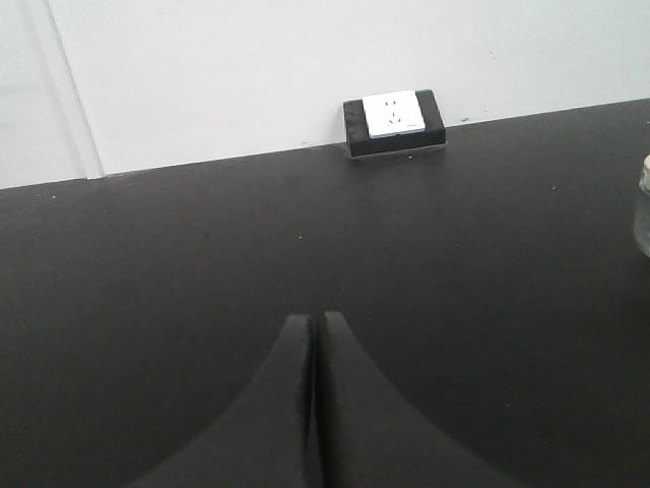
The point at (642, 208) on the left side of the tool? Nope
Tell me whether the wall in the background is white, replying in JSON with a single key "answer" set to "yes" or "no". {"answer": "yes"}
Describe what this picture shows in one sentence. A dark gripper reaches over a mostly bare black surface, with a white power socket in a black housing against a white wall at the back and a pale object partly cut off at the right edge.
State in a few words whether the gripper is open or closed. Closed, or nearly so
